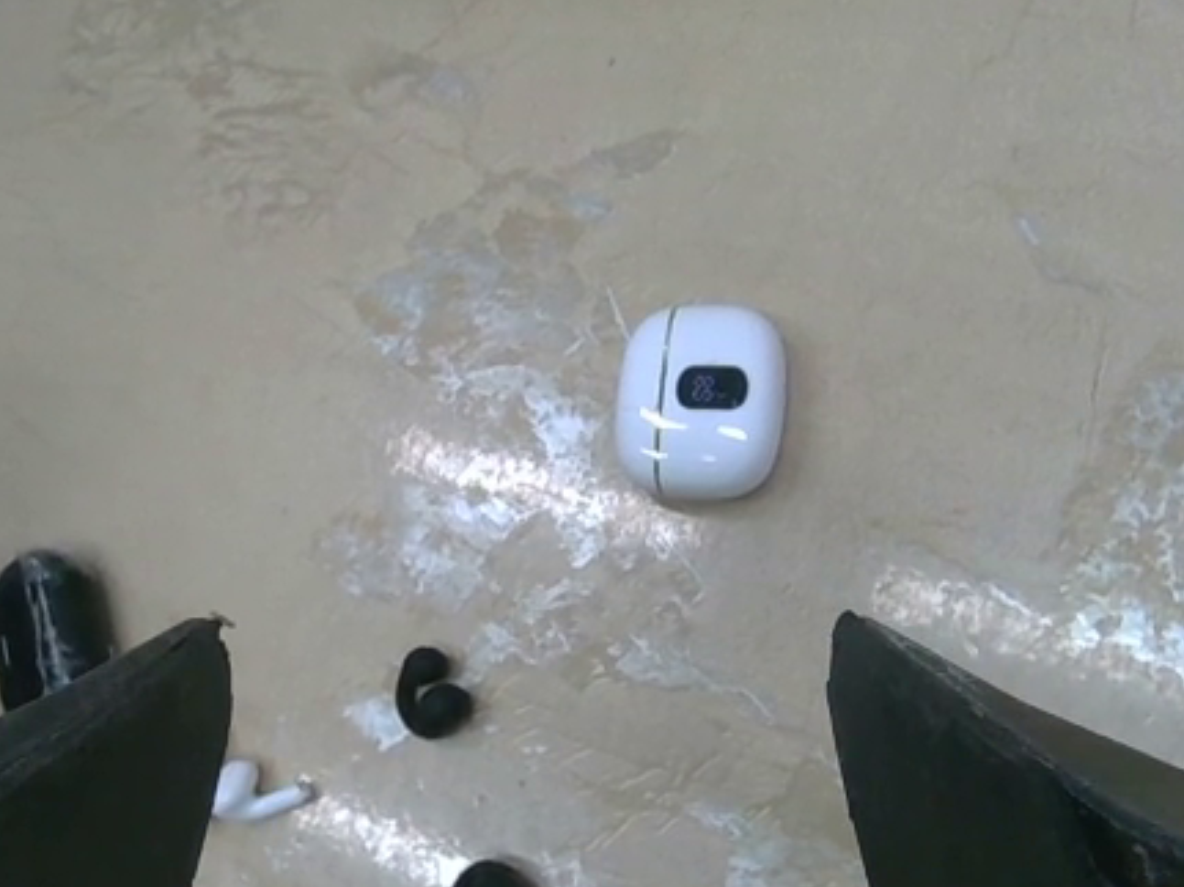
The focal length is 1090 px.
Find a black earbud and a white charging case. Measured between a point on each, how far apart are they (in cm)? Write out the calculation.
Black earbud: pixel (438, 712), depth ≈ 30.5 cm
White charging case: pixel (707, 369), depth ≈ 28.5 cm
Difference across the image ≈ 11.9 cm
Depth difference = 30.5 - 28.5 = 2.0 cm
Straight-line distance = √(difference across the image² + depth difference²) = √(11.9² + 2.0²) = 12.1 cm
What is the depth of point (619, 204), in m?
0.333
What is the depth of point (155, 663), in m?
0.122
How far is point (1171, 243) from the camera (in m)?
0.272
